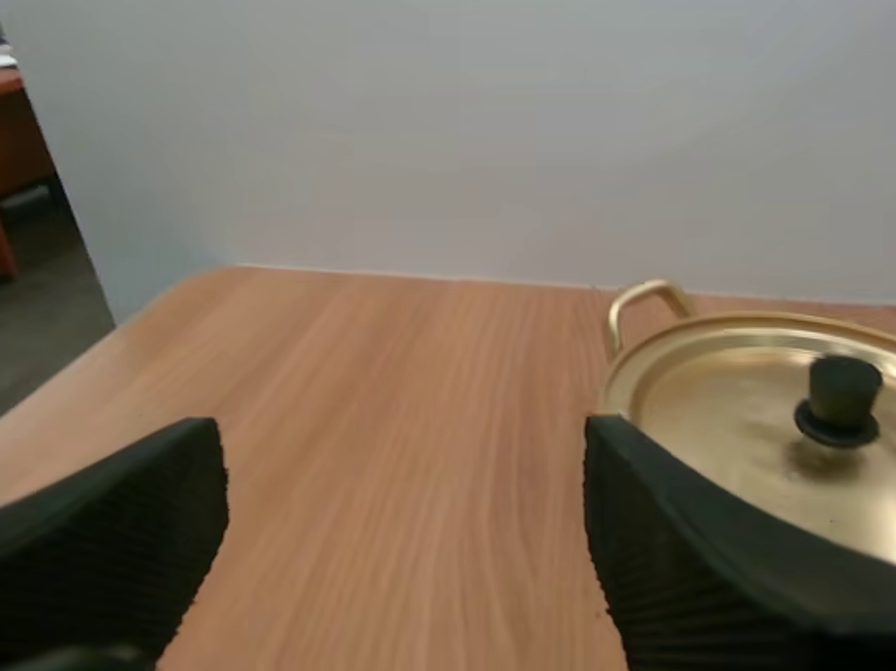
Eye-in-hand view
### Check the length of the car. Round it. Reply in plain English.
This photo doesn't show any car.

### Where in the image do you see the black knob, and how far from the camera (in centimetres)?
(840, 399), 22 centimeters

